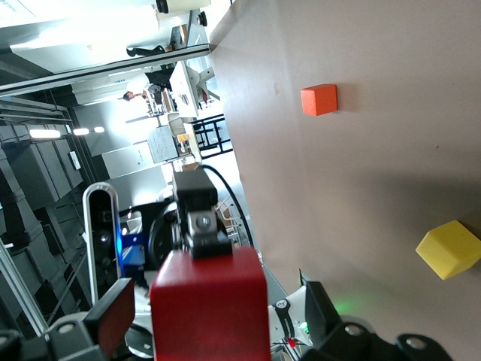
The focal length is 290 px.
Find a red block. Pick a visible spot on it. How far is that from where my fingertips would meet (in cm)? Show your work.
Where the fingertips would meet: at (223, 287), depth: about 16.4 cm
Red block: at (319, 98), depth: about 53.1 cm
Forward = object depth - fingertip depth = 53.1 - 16.4 = 36.7 cm
Right of the fingertips: about 15.2 cm
Down from the fingertips: about -21.3 cm
Total distance = sqrt(forward^2 + right^2 + down^2) = sqrt(36.7^2 + 15.2^2 + (-21.3)^2) = 45.1 cm
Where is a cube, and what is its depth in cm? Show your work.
Location: (449, 248)
Edges: (430, 267), (468, 232)
Size in pixels = sqrt((468 - 430)^2 + (267 - 232)^2) = 52 px
True size: about 6.4 cm
Distance from the camera = focal length * true size / size in pixels = 290 * 6.4 / 52 = 35.7 cm
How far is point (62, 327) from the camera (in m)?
0.104
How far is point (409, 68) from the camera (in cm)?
38.1
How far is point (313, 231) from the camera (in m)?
0.840
